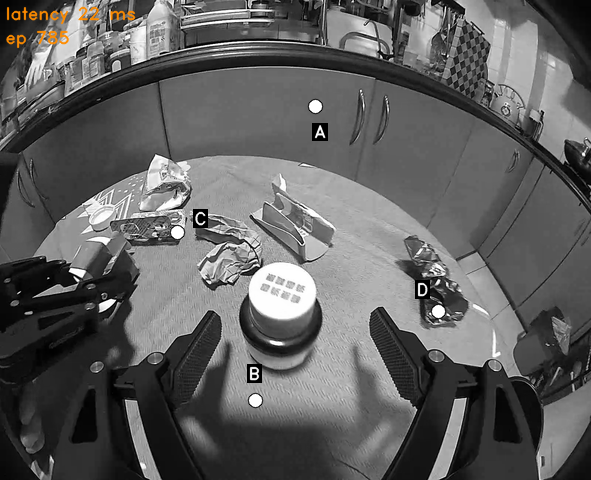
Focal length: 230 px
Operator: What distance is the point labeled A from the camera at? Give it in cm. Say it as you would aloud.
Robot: Thirty-three centimetres
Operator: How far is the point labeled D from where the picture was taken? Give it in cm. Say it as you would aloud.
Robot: Fifteen centimetres
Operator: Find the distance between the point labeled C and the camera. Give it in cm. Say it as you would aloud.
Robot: Twenty centimetres
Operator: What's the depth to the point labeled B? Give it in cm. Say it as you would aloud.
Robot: Twelve centimetres
